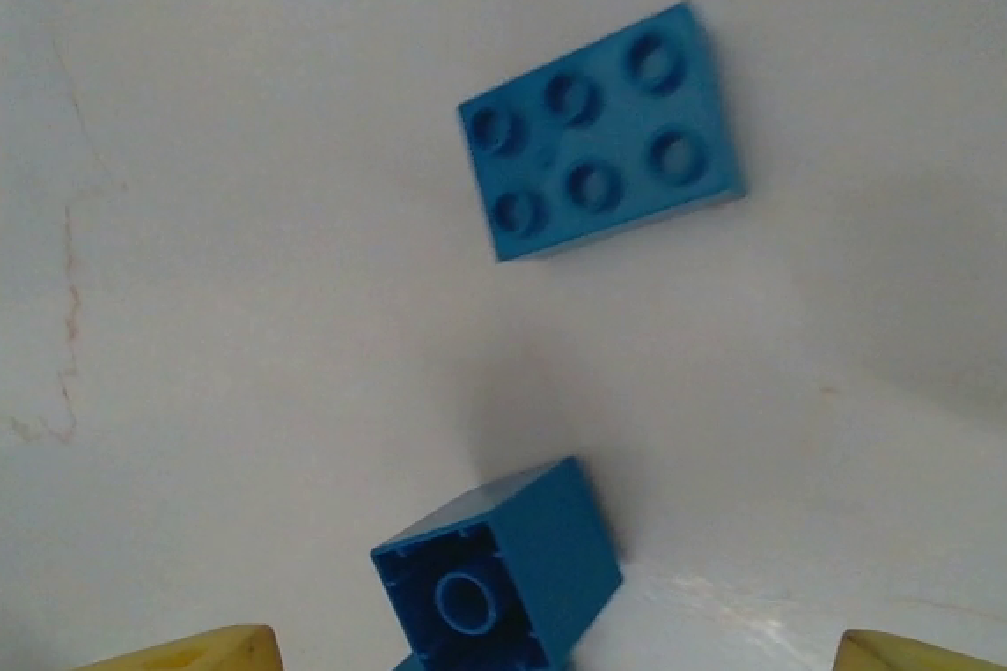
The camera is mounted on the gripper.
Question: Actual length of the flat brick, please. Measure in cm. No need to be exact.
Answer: 5 centimeters or so.

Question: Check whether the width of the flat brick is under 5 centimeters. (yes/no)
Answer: yes

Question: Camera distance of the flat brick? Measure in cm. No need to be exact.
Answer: It's about 12 centimeters away.

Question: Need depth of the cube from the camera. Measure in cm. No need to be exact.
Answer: Depth: 13 centimeters.

